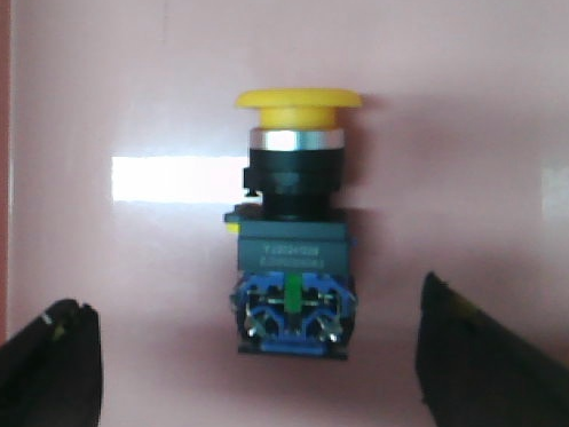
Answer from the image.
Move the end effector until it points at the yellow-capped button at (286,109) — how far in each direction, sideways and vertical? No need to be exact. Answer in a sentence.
Jog 0.01 m right and 0.03 m up.
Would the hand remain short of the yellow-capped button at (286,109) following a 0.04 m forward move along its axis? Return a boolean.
true
